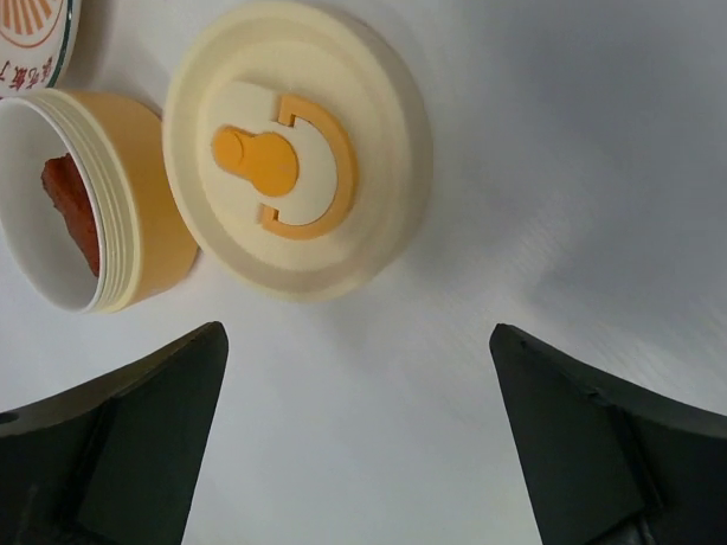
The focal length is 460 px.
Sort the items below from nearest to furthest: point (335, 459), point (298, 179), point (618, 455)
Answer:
point (618, 455) < point (298, 179) < point (335, 459)

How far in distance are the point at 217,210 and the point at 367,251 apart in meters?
0.071

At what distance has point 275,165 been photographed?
0.176 m

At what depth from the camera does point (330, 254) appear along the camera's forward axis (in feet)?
0.610

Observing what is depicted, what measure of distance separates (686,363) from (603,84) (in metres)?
0.090

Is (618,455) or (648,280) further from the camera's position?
(648,280)

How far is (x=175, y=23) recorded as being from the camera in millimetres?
221

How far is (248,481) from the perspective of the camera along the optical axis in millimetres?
302

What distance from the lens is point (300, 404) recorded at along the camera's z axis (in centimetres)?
25.1

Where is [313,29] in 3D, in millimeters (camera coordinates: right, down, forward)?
(-17, -84, 160)

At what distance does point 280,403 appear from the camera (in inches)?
10.21

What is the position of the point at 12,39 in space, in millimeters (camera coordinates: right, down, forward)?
(-221, -146, 292)

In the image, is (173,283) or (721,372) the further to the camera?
(173,283)

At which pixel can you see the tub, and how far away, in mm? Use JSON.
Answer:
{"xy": [120, 216], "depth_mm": 209}

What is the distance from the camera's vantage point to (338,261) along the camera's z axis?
185 millimetres

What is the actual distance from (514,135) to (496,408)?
4.15 inches

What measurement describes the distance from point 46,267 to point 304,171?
186 millimetres

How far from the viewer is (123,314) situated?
327 mm
